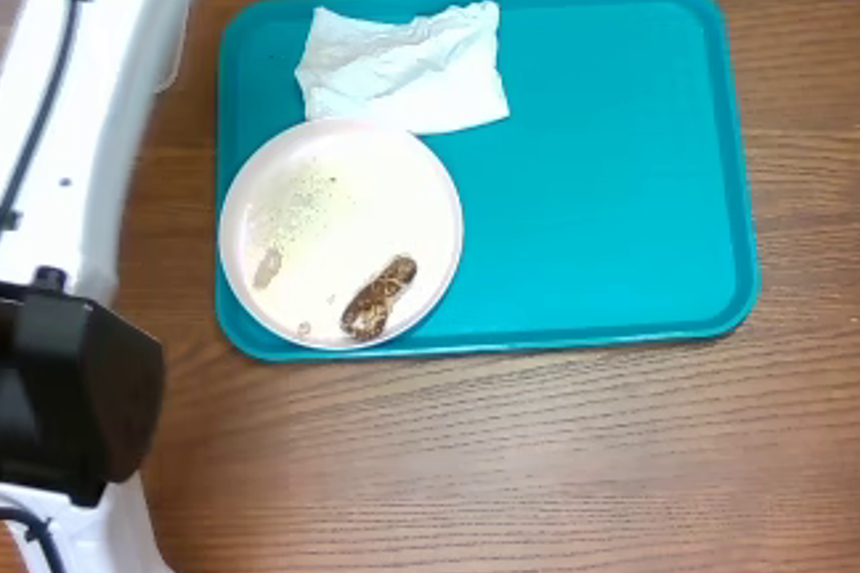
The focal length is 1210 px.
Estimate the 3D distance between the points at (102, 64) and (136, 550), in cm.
27.8
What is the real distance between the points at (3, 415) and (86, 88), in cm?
13.8
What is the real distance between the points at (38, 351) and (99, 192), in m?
0.069
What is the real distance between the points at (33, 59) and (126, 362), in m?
0.125
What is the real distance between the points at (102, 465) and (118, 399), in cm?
3.0
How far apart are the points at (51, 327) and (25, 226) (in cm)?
4.2
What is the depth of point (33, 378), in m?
0.449
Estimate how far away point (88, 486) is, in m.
0.505
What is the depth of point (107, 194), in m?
0.485
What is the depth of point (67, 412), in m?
0.463
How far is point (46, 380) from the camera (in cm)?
44.9
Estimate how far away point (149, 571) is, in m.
0.650
